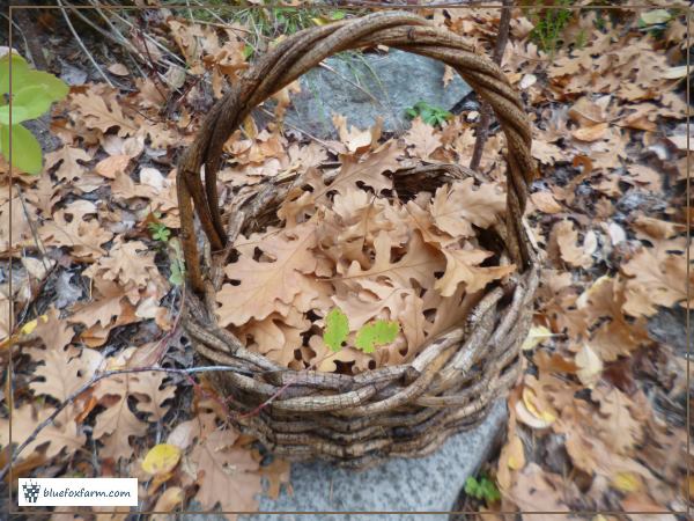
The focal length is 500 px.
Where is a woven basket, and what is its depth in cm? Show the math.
Pixel: (385, 390)
Edge pixels: (351, 22), (364, 467)
Size in pixels = √((364 - 351)² + (467 - 22)²) = 445 px
Real size ≈ 37.0 cm
Distance from the camera = focal length · real size / size in pixels = 500 · 37.0 / 445 = 41.6 cm
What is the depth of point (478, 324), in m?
0.436
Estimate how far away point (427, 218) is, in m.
0.541
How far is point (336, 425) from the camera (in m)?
0.412
